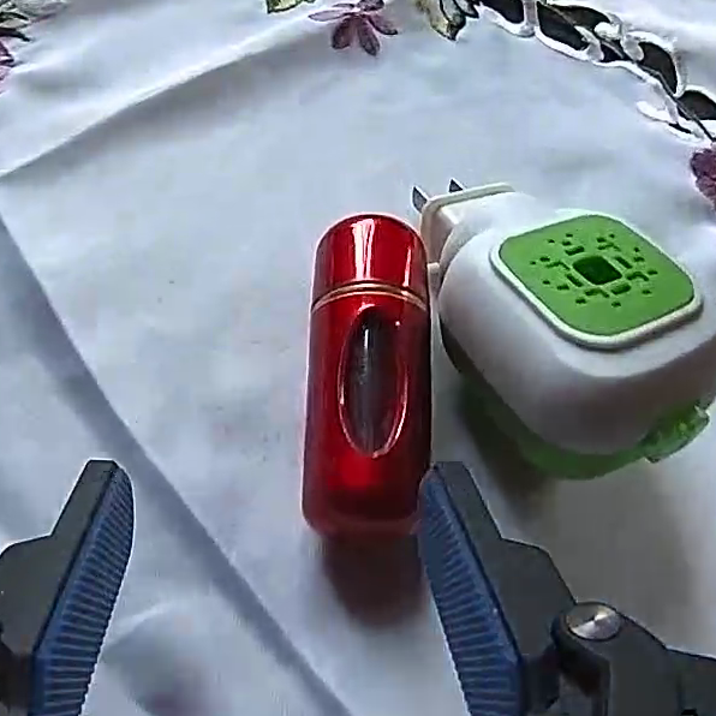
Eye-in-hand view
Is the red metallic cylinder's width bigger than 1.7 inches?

no

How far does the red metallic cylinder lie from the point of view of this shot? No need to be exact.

It's about 5 inches away.

